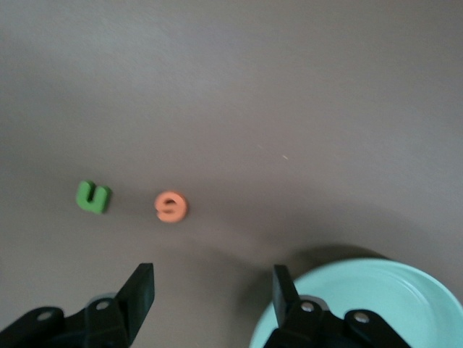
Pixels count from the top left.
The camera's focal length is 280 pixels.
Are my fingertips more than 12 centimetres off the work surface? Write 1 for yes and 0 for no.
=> 0.
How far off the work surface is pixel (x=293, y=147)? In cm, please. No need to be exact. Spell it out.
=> Zero centimetres.
